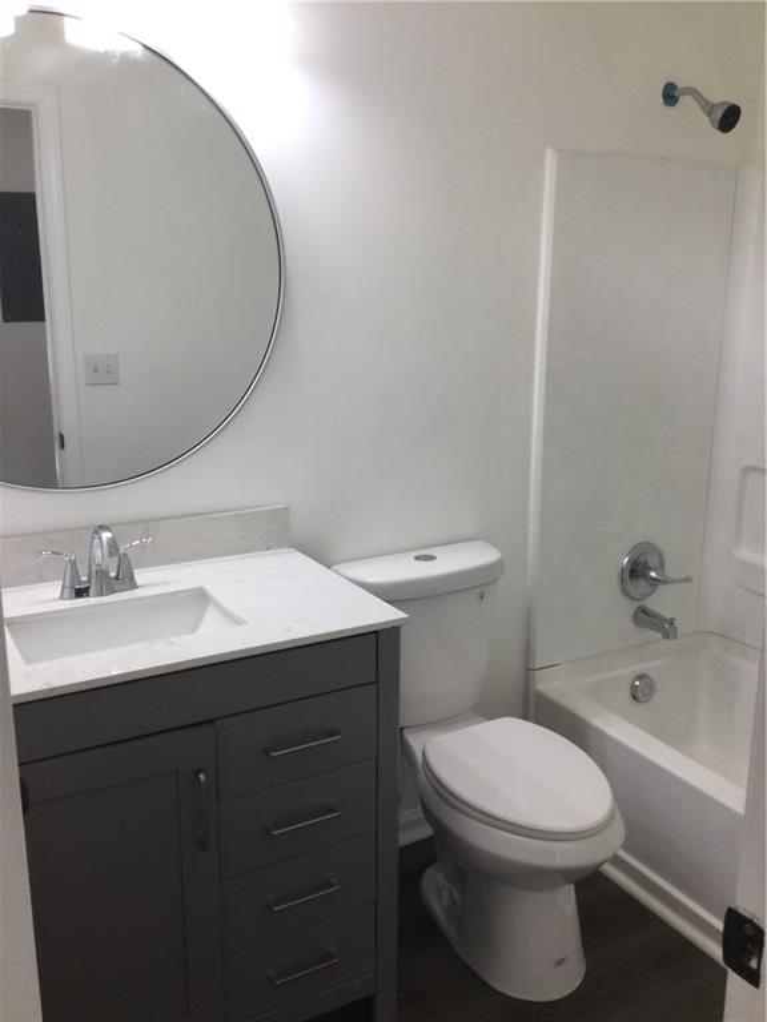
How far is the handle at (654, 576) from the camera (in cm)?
263.0
